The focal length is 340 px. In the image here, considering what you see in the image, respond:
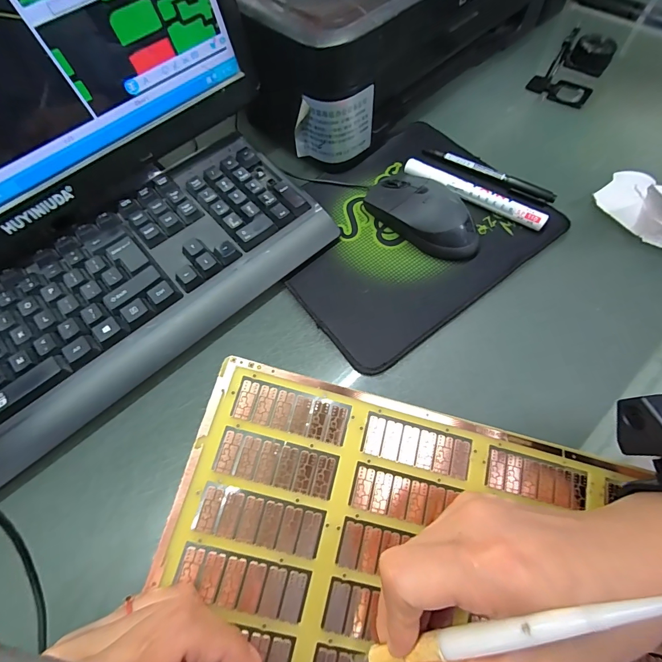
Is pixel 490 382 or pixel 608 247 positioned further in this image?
pixel 608 247

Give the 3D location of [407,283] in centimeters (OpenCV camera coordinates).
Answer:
(6.7, -4.1, 29.8)

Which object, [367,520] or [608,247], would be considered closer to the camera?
[367,520]

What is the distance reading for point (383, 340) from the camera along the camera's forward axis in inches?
10.83

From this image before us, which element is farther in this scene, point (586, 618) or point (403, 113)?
point (403, 113)

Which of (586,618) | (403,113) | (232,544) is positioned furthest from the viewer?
(403,113)

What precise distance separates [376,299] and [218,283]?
0.444ft

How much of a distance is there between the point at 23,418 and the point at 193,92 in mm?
290

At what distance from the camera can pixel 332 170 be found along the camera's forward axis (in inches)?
14.52

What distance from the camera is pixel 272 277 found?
11.77 inches

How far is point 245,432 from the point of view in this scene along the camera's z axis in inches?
7.81

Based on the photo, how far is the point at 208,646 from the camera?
5.21 inches

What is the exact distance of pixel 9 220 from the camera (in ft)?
0.835

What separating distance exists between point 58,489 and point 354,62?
1.307ft

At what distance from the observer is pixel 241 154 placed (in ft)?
1.079

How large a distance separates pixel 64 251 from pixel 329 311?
23.0 centimetres

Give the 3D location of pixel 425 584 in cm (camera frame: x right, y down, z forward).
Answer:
(3.8, 10.2, 13.6)

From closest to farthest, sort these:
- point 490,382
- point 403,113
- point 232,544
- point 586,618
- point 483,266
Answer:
point 586,618
point 232,544
point 490,382
point 483,266
point 403,113

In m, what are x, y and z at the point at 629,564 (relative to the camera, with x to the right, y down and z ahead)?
(0.123, 0.096, 0.139)

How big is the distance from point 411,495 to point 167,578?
5.42 inches

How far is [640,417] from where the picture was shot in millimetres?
175

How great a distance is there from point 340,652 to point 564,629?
114 mm

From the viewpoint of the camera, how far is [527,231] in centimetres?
31.6
